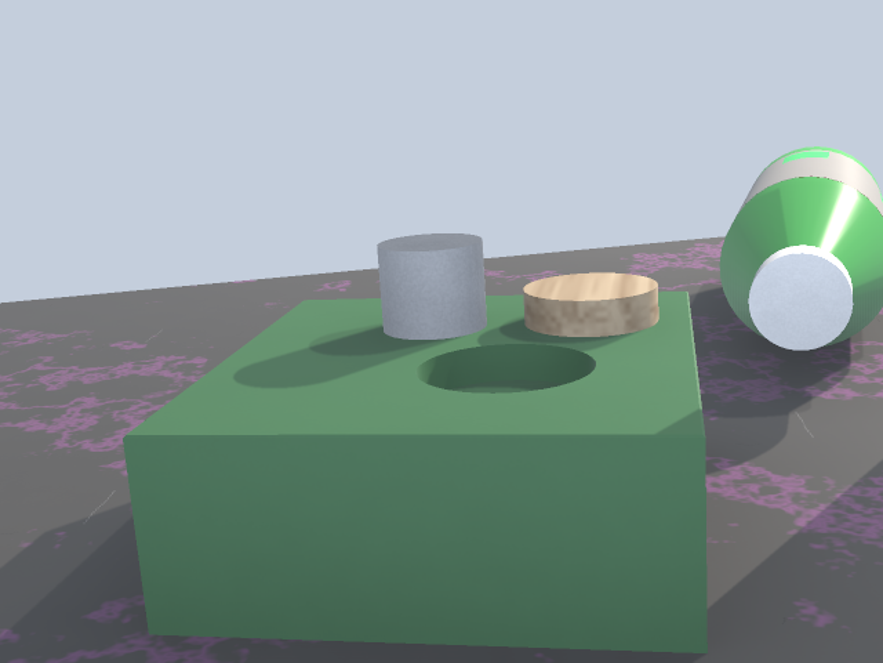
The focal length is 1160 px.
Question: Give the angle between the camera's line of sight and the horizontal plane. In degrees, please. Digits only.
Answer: 14

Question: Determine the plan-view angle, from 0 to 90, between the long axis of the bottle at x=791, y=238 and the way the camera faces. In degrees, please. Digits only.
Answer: 19

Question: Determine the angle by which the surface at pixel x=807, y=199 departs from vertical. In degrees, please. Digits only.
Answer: 66

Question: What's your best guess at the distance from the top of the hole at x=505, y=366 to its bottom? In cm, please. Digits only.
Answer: 0.9

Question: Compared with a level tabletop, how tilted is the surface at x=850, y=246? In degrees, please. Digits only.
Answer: 55

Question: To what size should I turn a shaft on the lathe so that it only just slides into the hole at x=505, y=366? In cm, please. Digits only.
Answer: 3.9

